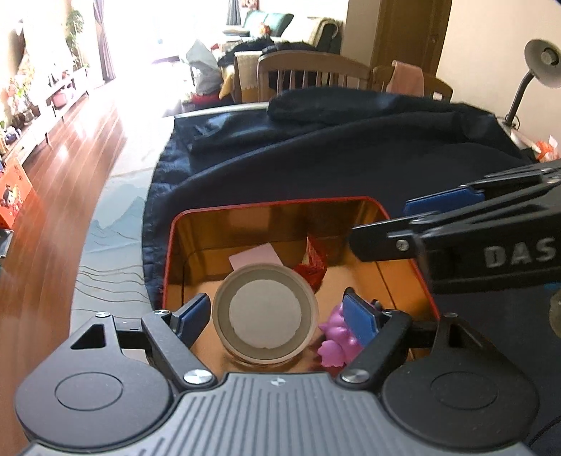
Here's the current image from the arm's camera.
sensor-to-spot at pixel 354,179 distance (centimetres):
35.2
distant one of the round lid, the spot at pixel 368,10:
spot at pixel 368,10
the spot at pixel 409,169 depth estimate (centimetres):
38.3
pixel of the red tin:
277,204
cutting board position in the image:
No cutting board in view.
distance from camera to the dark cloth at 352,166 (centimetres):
36.2
